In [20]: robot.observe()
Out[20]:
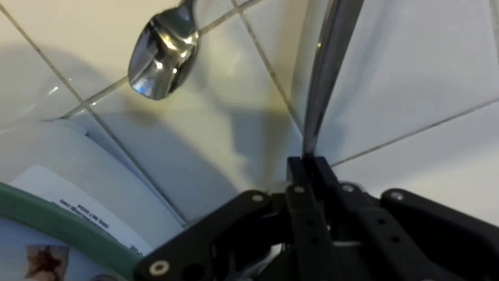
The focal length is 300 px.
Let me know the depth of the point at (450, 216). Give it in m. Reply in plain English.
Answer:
The point at (450, 216) sits 0.105 m from the camera.
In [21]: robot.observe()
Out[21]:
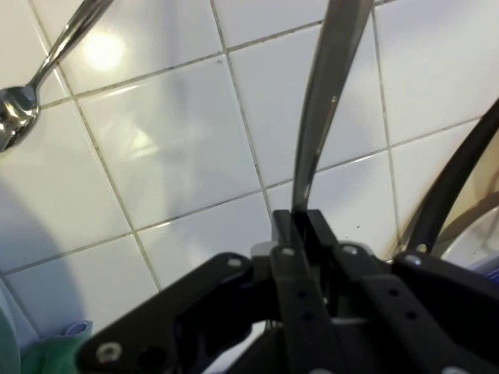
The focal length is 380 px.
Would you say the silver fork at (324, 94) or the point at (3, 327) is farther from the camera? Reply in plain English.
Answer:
Out of the silver fork at (324, 94) and the point at (3, 327), the one further from the camera is the point at (3, 327).
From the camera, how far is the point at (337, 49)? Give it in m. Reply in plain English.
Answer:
The point at (337, 49) appears at a camera distance of 0.134 m.
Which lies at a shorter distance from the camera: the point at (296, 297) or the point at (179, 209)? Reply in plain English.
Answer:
In the depth comparison of the point at (296, 297) and the point at (179, 209), the closer one is the point at (296, 297).
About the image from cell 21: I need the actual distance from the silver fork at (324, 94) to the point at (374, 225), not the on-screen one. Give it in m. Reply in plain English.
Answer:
A string stretched from the silver fork at (324, 94) to the point at (374, 225) would measure 0.244 m.
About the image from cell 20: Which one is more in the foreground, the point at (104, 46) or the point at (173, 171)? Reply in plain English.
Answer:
For the point at (104, 46) versus the point at (173, 171), closer to the camera is the point at (104, 46).
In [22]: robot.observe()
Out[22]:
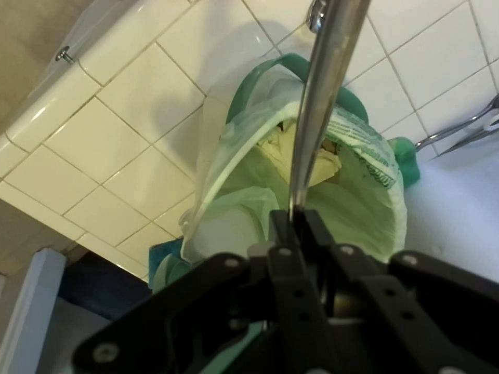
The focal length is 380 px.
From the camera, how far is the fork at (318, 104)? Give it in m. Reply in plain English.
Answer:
The camera sees the fork at (318, 104) at a depth of 0.140 m.
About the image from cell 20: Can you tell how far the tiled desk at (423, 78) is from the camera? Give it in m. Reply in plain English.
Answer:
The distance between the lens and the tiled desk at (423, 78) is 0.166 m.
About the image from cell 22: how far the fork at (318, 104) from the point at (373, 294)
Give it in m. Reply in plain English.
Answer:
distance from the fork at (318, 104) to the point at (373, 294) is roughly 0.071 m
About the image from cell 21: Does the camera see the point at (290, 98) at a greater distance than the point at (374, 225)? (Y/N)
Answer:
N.
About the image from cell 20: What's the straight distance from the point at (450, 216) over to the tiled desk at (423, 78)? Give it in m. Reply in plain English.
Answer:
The distance separating the point at (450, 216) and the tiled desk at (423, 78) is roughly 0.092 m.
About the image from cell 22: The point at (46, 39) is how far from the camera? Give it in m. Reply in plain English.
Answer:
The distance from the camera to the point at (46, 39) is 1.309 m.
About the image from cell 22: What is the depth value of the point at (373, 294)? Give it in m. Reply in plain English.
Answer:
The distance from the camera to the point at (373, 294) is 0.098 m.
